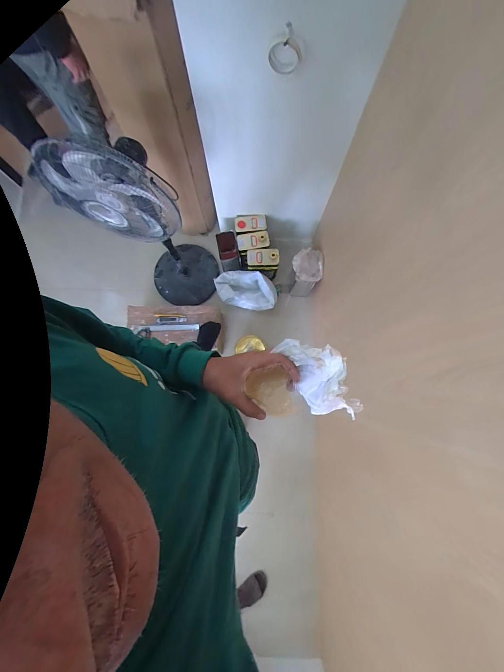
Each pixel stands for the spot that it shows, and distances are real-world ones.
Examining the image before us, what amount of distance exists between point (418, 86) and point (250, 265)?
38.24 inches

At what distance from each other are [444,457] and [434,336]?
221 mm

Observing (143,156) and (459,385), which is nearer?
(459,385)

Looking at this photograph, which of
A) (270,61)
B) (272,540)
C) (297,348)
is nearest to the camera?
(297,348)

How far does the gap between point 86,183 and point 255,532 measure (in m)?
1.733

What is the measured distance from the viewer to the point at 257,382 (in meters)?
0.467

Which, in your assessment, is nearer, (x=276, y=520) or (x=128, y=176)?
(x=128, y=176)

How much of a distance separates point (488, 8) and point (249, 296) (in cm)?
130.4

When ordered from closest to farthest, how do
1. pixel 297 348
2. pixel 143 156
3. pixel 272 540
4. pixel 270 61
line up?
1. pixel 297 348
2. pixel 270 61
3. pixel 143 156
4. pixel 272 540

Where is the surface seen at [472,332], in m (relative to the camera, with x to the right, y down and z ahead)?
(0.359, -0.005, 0.486)

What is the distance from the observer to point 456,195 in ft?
1.741

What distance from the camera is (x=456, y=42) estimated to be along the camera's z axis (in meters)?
0.695

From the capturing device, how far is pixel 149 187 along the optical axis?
861 mm

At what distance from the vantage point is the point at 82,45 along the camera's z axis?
0.966 metres

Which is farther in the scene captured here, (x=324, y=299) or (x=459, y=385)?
(x=324, y=299)

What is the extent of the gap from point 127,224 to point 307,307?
1.077m

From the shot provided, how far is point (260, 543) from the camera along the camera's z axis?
5.092 ft

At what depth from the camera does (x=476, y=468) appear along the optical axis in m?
0.455

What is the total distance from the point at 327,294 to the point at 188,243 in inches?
36.67

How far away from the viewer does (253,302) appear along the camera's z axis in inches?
65.07

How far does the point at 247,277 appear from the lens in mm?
1662

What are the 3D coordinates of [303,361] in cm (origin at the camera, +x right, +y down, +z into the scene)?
(7.3, 3.6, 42.4)

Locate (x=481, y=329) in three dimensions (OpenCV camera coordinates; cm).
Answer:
(36.0, -1.0, 46.8)
